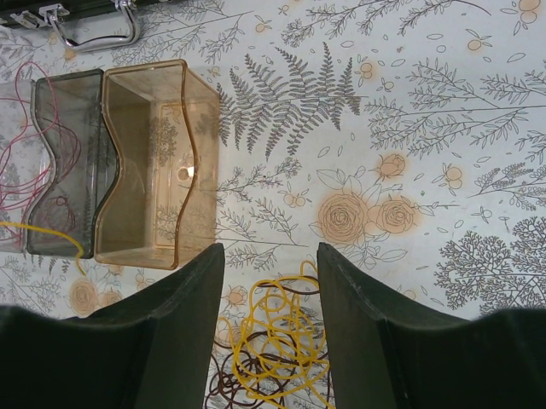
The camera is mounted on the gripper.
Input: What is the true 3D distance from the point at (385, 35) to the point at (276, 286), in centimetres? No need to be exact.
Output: About 23 cm, straight-line.
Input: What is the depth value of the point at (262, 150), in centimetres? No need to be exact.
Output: The camera is 30 cm from the point at (262, 150).
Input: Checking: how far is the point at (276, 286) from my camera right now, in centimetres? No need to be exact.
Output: Roughly 29 cm.
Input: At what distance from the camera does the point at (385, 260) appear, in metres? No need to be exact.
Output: 0.26 m or so.
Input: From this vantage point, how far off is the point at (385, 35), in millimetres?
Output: Looks like 268 mm.
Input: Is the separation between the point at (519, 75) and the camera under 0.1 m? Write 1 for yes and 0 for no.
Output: 0
